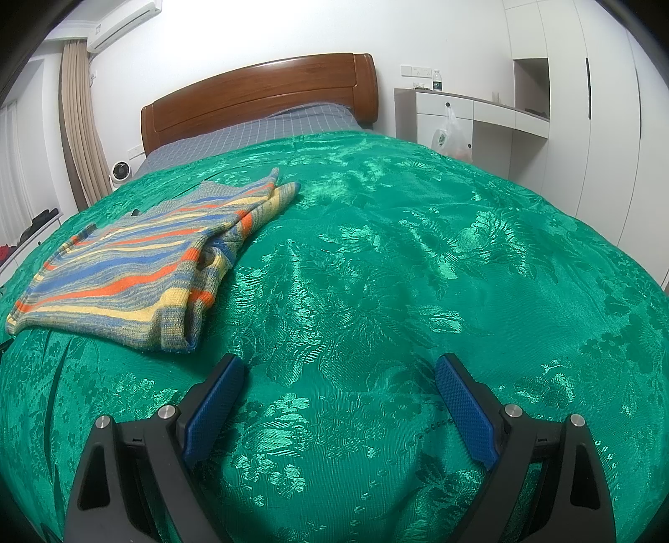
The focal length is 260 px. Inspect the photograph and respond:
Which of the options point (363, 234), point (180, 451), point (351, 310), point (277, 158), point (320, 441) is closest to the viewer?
point (180, 451)

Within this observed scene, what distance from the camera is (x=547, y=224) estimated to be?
0.165 m

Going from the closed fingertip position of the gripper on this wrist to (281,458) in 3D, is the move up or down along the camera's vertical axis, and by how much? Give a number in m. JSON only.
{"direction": "down", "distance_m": 0.022}

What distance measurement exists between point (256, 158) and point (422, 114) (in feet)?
4.216

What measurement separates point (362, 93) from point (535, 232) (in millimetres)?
1839

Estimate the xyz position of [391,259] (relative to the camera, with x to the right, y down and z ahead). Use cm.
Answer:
(3.2, -1.5, 14.9)

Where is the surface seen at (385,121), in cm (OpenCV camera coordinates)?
(37.2, -128.3, 169.2)

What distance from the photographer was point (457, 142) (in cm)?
132.1

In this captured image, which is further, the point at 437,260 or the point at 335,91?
the point at 335,91

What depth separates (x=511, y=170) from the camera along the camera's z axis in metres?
2.004

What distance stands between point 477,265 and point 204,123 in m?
2.007

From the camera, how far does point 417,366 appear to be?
99mm

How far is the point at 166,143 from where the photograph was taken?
1.442 metres

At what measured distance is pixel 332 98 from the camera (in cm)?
143.3

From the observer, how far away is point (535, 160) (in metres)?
1.596

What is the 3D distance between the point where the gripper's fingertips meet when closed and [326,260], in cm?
5.8

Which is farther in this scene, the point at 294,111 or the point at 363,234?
the point at 294,111

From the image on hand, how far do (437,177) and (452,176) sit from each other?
18mm

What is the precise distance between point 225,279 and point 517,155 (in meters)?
2.801

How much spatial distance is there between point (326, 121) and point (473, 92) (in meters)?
1.524

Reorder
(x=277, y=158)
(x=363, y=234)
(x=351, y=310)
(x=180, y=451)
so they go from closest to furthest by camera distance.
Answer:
(x=180, y=451) → (x=351, y=310) → (x=363, y=234) → (x=277, y=158)

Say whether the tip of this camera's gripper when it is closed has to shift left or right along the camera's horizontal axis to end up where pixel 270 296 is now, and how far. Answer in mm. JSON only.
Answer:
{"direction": "left", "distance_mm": 36}

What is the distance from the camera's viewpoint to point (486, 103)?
1.195 metres

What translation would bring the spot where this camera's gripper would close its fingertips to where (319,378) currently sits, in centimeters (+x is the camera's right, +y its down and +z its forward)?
(-0.8, 0.0, -3.2)

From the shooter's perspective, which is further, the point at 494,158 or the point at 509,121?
the point at 494,158

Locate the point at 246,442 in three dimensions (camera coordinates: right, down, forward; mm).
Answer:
(-33, 57, 76)

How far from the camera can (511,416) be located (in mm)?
59
